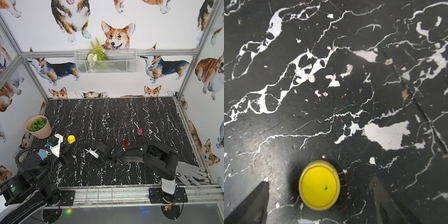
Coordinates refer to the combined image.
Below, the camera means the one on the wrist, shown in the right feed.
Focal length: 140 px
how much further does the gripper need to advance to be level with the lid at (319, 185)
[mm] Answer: About 10 mm.
